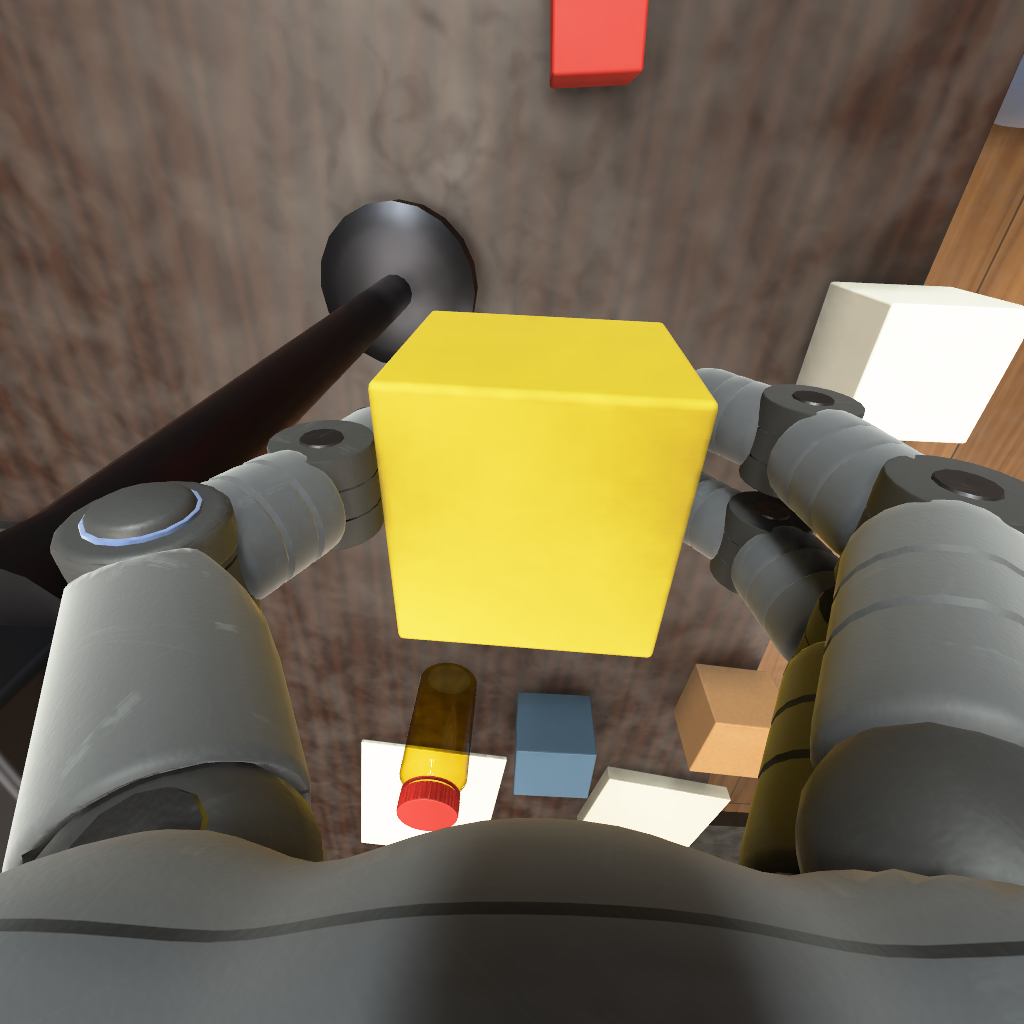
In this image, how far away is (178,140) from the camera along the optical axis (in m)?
0.349

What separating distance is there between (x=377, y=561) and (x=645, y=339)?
0.442 m

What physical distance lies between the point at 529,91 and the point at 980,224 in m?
1.156

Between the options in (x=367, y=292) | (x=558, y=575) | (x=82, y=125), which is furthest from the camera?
(x=82, y=125)

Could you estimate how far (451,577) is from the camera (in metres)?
0.141

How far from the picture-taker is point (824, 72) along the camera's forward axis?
12.62 inches

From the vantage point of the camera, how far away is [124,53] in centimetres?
32.6

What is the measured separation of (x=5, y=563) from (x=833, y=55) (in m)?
0.462

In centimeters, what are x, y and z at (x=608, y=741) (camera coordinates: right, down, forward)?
(12.9, 30.7, 69.5)

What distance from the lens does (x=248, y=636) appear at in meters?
0.074

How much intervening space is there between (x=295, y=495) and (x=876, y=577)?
0.331ft

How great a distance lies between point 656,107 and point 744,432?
1.049ft

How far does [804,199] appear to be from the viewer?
35.7 cm

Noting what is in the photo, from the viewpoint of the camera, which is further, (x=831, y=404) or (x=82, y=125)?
(x=82, y=125)

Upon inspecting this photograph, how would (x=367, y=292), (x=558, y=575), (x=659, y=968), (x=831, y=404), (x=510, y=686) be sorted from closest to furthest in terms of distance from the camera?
(x=659, y=968)
(x=831, y=404)
(x=558, y=575)
(x=367, y=292)
(x=510, y=686)

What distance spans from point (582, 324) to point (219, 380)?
1.284 ft

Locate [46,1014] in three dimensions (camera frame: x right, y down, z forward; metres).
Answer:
(-0.025, 0.027, 0.028)

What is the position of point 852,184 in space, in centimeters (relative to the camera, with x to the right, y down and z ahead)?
(23.0, -22.1, 35.1)

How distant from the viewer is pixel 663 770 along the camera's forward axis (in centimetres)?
72.7

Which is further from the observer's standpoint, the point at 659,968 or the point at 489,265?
the point at 489,265

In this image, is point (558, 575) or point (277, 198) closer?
point (558, 575)

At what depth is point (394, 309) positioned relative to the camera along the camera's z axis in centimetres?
31.6

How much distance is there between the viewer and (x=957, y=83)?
32.1 centimetres
